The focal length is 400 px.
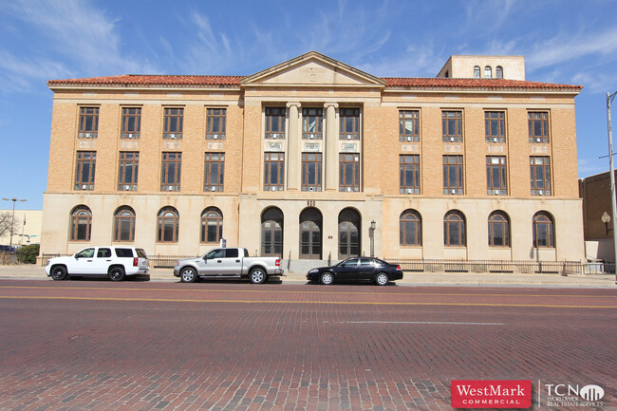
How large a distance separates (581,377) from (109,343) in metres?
7.31

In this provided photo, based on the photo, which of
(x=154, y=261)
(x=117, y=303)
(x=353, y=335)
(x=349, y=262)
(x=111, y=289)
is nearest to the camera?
(x=353, y=335)

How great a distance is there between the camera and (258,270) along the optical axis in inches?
771

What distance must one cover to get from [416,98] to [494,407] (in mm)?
29539

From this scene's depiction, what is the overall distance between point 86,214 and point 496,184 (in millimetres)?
31530

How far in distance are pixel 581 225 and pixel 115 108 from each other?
36701 mm

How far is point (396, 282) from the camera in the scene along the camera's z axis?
2197cm

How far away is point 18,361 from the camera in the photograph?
5852 mm

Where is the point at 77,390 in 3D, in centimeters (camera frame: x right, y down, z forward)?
(-274, 220, 471)

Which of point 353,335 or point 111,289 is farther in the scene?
point 111,289

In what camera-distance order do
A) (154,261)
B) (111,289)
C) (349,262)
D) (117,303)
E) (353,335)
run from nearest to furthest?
1. (353,335)
2. (117,303)
3. (111,289)
4. (349,262)
5. (154,261)

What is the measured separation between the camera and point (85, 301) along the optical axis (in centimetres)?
1174

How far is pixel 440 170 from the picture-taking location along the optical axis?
3048cm

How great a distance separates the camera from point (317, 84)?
30.3 meters

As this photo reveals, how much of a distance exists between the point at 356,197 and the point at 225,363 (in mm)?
24041

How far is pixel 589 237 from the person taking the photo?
4172 cm

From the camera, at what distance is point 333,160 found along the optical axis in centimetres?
2998

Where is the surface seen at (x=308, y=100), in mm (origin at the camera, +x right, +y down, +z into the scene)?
(-36, -8073, 30422)

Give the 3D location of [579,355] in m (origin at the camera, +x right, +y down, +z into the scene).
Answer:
(4.39, 2.43, 6.43)

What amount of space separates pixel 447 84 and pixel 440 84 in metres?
0.52

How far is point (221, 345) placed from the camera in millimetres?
6785

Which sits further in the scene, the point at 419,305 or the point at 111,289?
the point at 111,289

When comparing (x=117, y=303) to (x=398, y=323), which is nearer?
(x=398, y=323)
